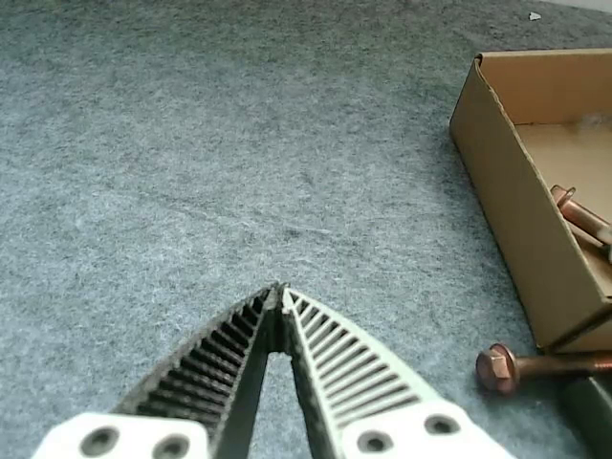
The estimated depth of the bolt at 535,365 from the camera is 17.6 cm.
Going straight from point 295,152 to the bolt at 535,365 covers 16.5 cm.
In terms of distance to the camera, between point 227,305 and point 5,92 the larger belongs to point 5,92.
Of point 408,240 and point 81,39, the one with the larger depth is point 81,39.
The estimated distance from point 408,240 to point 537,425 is 9.7 cm.
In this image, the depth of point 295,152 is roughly 26.0 cm.
